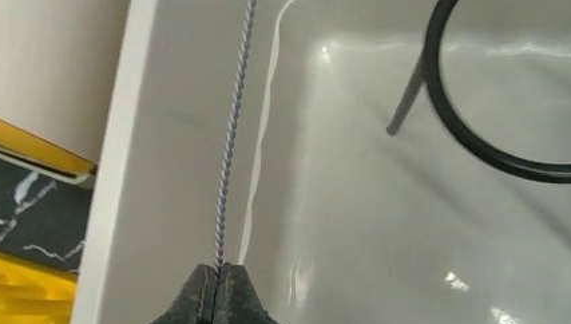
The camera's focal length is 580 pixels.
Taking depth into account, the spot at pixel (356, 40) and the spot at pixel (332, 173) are 0.07 meters apart.
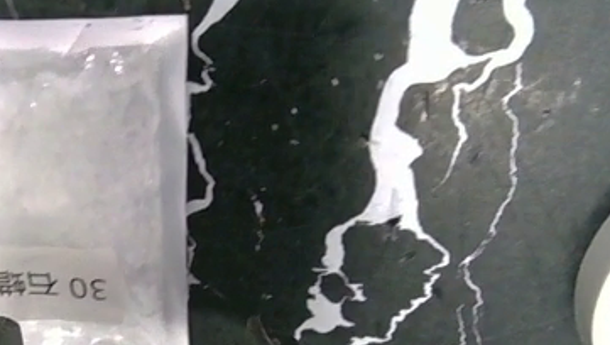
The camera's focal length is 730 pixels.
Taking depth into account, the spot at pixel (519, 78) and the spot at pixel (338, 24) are 0.03 meters apart.
